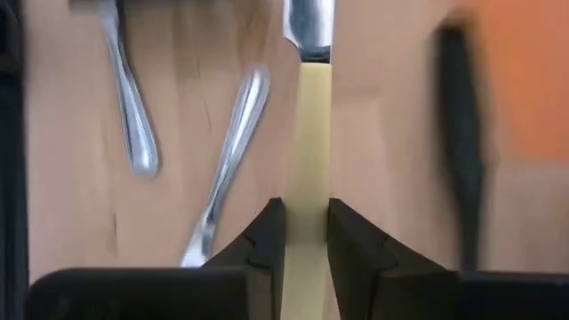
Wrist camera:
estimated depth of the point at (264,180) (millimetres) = 198
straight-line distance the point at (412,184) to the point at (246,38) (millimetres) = 160
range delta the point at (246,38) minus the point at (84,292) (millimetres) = 178
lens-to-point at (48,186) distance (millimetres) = 192
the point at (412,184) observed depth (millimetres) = 201
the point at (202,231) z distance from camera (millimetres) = 191
